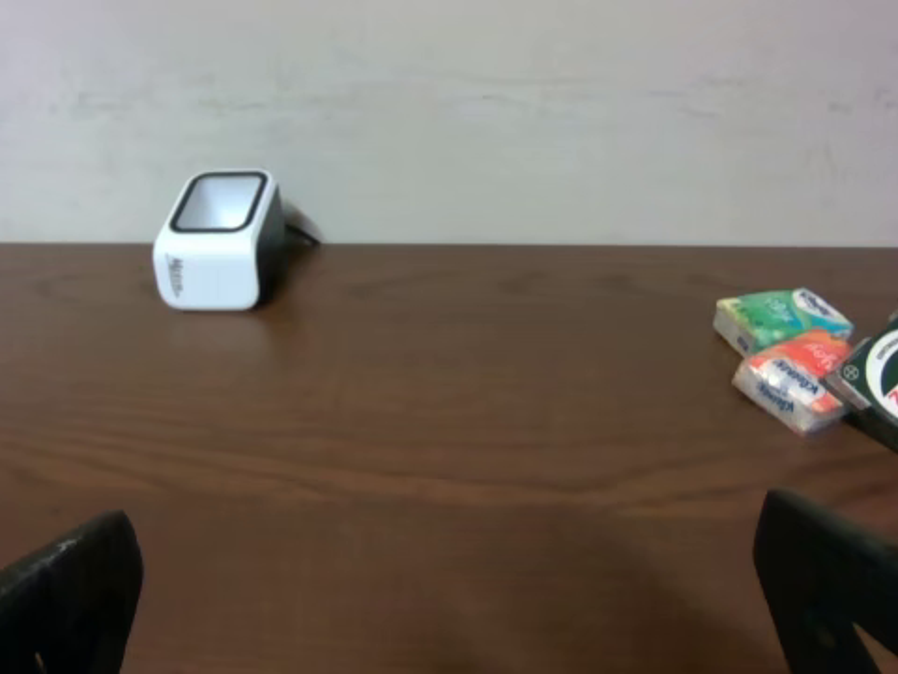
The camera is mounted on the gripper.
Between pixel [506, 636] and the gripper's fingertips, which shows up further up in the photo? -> the gripper's fingertips
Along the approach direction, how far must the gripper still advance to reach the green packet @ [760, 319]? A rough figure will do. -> 318 millimeters
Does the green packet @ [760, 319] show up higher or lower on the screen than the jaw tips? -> higher
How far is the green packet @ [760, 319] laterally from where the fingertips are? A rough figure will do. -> 227 millimeters to the right
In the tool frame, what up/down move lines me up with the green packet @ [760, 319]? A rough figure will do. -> 94 millimeters down
